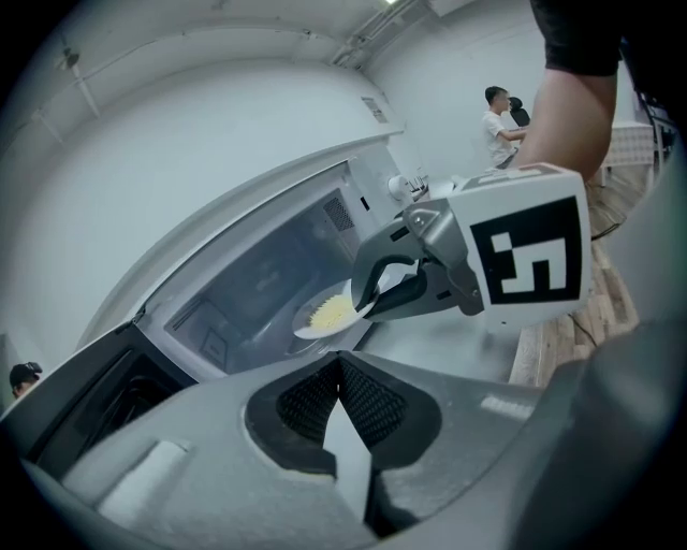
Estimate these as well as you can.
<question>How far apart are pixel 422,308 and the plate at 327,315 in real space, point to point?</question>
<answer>4.9 inches.</answer>
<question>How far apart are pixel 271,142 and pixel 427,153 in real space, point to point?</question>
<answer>113.0 inches.</answer>
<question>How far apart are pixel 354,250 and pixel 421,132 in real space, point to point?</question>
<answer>140.6 inches.</answer>
